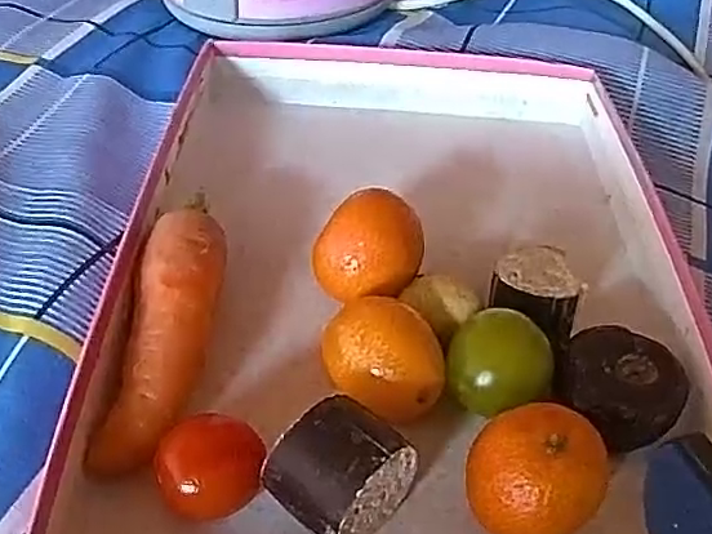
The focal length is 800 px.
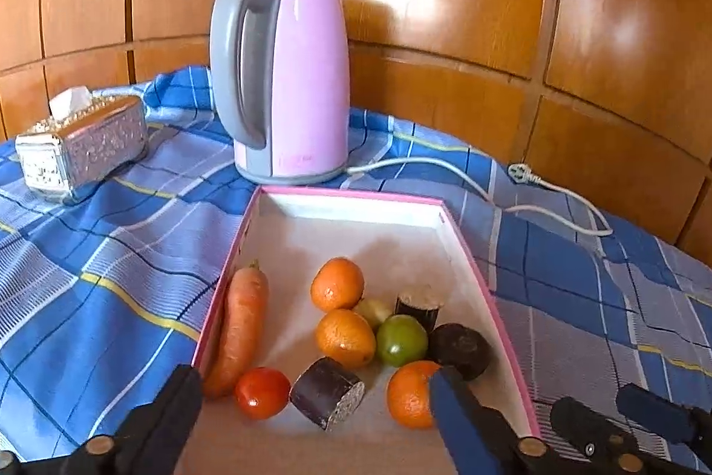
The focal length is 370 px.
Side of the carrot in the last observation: left.
